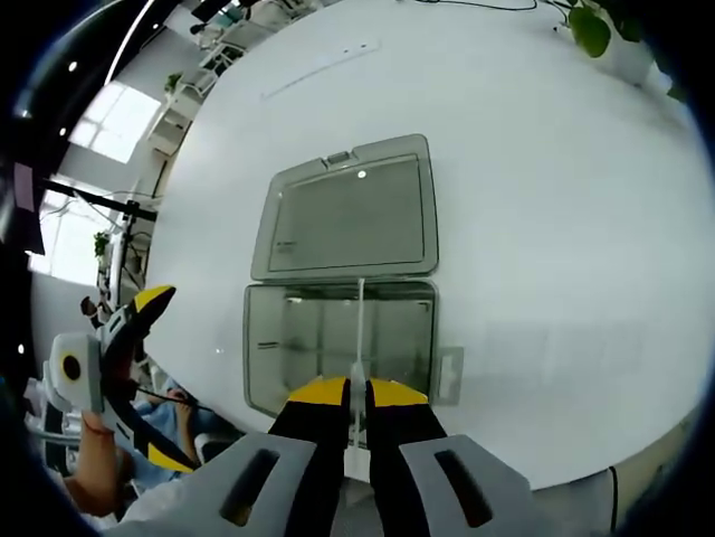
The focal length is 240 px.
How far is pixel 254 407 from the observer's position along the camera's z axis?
17.3cm

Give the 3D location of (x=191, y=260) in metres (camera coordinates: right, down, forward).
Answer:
(-0.300, -0.025, 0.349)

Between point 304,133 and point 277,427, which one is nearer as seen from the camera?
point 277,427

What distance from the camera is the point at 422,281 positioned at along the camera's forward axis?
0.430ft

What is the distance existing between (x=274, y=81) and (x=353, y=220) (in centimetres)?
44.6

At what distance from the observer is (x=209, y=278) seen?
30.9 cm

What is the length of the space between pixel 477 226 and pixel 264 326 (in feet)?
0.675

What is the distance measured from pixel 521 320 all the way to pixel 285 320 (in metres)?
0.211

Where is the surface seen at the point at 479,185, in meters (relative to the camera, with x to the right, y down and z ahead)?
(0.100, -0.073, 0.168)

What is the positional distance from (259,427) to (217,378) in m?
0.102

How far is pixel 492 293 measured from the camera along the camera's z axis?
0.154m

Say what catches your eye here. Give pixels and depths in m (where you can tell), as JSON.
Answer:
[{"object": "box", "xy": [299, 336], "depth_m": 0.217}, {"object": "divider", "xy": [361, 324]}]

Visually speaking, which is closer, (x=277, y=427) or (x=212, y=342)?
(x=277, y=427)

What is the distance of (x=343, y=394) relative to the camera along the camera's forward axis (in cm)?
8.8

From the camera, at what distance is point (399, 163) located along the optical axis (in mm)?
178

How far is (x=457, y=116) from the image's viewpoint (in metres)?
0.182

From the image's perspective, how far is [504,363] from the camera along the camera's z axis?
141mm

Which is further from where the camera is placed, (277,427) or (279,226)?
(279,226)
